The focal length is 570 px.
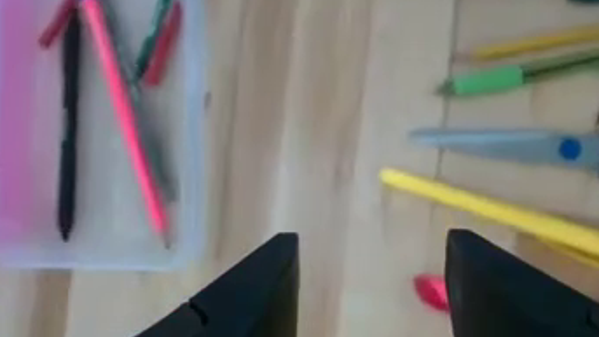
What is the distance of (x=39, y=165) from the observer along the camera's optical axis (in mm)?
366

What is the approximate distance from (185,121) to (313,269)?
0.116 meters

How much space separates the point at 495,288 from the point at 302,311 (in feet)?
0.812

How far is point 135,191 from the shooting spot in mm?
348

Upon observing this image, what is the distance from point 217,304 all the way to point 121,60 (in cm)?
30.7

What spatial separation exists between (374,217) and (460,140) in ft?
0.202

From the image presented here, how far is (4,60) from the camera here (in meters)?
0.349

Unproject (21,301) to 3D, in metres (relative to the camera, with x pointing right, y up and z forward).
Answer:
(-0.180, -0.086, 0.375)

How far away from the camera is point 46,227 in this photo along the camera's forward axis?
1.187ft

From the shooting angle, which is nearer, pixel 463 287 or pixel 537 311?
pixel 537 311

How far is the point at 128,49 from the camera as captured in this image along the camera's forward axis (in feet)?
1.163

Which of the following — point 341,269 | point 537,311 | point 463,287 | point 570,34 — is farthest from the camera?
point 341,269

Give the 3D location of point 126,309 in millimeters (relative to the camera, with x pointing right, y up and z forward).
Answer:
(-106, -87, 352)

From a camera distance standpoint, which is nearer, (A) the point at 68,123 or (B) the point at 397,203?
(B) the point at 397,203

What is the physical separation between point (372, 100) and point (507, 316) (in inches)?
9.49

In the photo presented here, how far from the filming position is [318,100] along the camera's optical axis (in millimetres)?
320

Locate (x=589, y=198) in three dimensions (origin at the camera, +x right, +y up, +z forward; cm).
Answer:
(14.5, -1.5, 27.5)

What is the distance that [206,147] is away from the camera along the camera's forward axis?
339 millimetres

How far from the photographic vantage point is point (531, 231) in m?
0.277

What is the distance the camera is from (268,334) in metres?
0.076

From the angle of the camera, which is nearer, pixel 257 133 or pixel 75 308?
pixel 257 133

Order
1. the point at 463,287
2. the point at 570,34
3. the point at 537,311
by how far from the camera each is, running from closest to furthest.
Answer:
the point at 537,311 < the point at 463,287 < the point at 570,34

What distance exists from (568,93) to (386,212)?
11.1 cm
